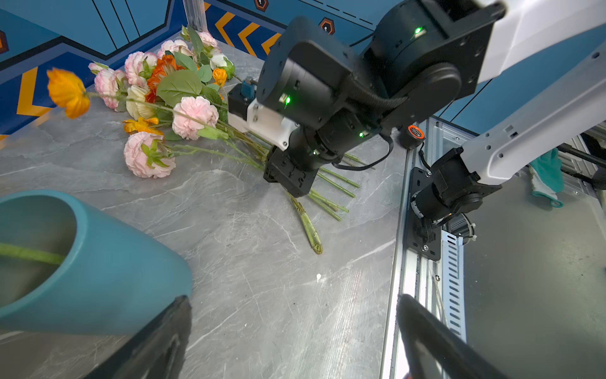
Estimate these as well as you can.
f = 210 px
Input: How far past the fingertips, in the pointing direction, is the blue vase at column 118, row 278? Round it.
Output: 2 in.
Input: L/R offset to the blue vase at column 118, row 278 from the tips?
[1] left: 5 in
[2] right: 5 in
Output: 1
